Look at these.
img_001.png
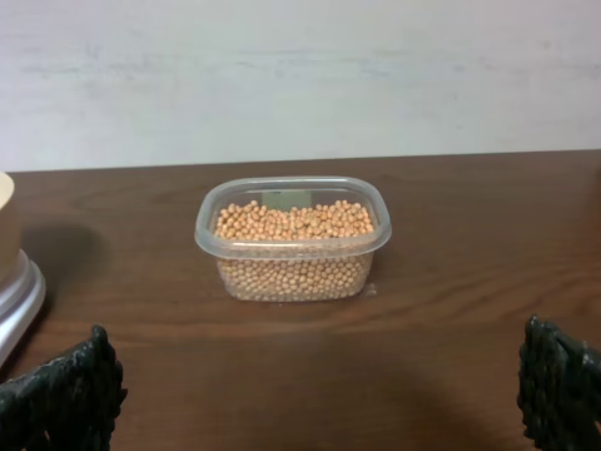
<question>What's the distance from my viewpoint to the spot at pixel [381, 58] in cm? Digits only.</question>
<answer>55.0</answer>
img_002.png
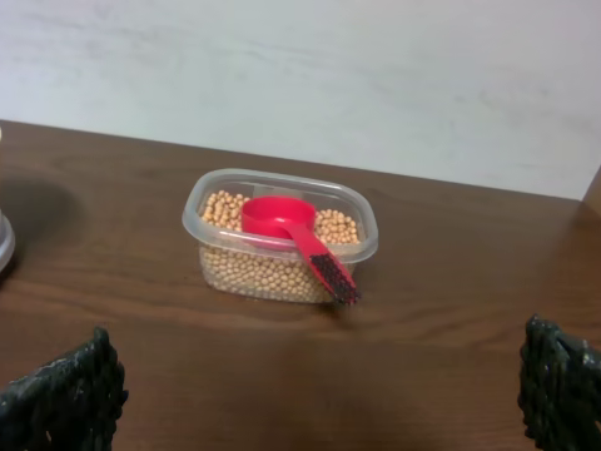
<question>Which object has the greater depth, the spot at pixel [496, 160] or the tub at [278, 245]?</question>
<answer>spot at pixel [496, 160]</answer>
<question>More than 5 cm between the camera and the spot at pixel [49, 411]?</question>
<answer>Yes.</answer>
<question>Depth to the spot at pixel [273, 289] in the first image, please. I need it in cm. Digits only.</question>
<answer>33.5</answer>
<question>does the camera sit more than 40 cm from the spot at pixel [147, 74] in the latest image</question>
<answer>Yes.</answer>
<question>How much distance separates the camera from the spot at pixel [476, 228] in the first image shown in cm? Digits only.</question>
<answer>45.0</answer>
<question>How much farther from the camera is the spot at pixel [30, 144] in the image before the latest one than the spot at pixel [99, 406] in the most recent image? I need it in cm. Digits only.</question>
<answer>47.7</answer>
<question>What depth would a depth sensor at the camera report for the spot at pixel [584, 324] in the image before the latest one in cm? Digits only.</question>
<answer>32.2</answer>
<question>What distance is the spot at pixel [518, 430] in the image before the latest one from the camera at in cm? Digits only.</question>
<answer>24.8</answer>
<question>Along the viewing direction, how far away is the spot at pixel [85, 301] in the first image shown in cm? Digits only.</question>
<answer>36.1</answer>
